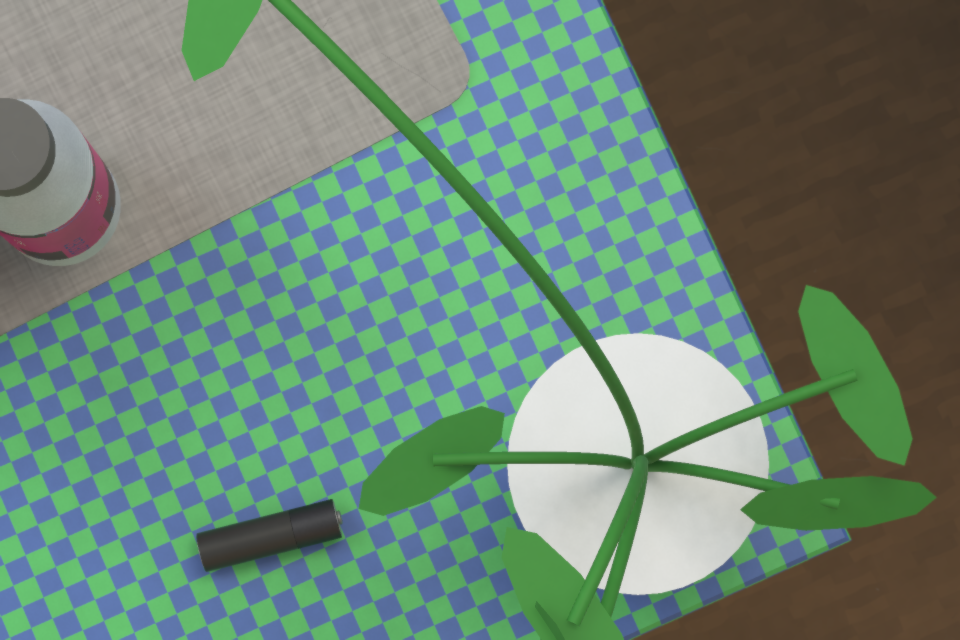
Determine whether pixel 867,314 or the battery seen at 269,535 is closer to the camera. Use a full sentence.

Of pixel 867,314 and the battery seen at 269,535, the shallower in depth is the battery seen at 269,535.

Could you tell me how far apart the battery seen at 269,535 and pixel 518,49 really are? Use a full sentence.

A straight line from the battery seen at 269,535 to pixel 518,49 would be 19.9 cm long.

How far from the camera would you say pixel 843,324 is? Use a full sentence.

Along the camera's viewing axis, pixel 843,324 is 87.0 cm out.

